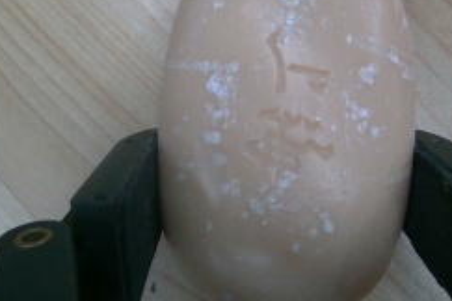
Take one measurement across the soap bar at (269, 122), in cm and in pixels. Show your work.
Actual size ≈ 4.9 cm
Edges: (160, 114), (412, 133)
Size in the image = √((412 − 160)² + (133 − 114)²) = 253 px
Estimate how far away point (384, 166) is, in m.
0.074
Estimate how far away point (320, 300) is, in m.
0.075
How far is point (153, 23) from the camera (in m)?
0.113
